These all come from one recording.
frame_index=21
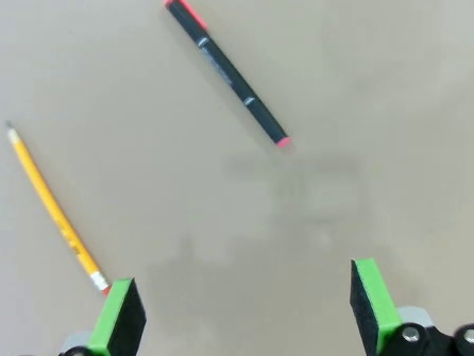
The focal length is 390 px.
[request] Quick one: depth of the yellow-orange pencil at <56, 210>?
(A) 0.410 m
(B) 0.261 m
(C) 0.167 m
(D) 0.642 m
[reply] B
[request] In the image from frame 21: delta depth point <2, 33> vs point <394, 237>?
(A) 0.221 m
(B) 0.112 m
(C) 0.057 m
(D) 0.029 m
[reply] C
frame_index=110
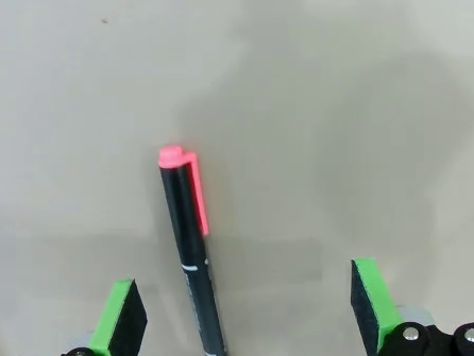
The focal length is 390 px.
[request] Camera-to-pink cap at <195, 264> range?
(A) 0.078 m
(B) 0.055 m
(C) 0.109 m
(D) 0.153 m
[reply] D
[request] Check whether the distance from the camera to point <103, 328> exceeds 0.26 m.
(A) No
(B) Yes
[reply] A
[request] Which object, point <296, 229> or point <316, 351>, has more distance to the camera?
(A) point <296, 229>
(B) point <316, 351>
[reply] B
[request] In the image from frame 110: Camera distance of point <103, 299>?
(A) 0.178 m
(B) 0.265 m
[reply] A
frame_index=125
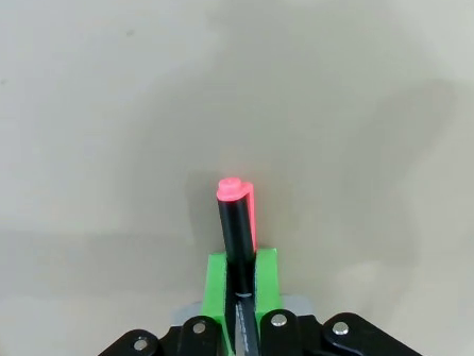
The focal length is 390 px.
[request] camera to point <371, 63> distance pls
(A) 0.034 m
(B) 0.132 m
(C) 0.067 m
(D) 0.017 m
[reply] B
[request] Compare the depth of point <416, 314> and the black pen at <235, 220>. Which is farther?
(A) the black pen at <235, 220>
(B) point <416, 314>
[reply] B
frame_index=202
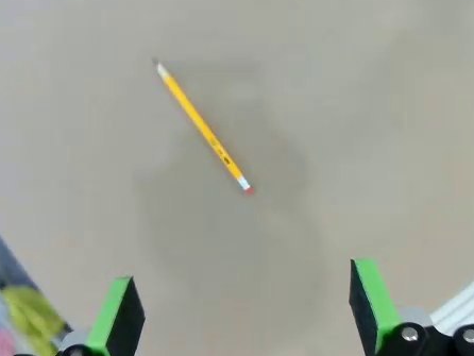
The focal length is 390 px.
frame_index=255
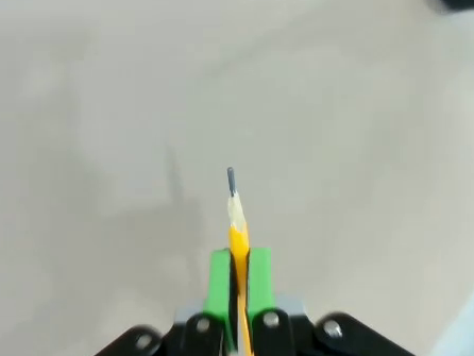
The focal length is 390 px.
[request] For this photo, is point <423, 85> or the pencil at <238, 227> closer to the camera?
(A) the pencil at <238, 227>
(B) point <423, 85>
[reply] A
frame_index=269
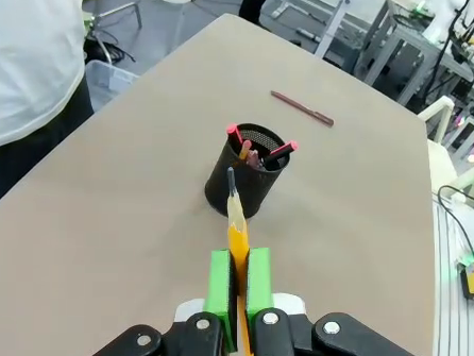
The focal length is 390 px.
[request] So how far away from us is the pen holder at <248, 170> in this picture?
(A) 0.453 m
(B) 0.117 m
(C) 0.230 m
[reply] A
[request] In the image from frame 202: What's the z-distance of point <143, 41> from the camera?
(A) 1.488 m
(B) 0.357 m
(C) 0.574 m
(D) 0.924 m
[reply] B
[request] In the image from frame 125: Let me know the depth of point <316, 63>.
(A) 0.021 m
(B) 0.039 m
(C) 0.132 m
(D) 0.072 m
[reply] C
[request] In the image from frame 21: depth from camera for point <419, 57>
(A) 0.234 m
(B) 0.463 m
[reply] A
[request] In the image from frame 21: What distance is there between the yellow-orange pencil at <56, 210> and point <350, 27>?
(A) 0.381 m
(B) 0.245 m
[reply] B
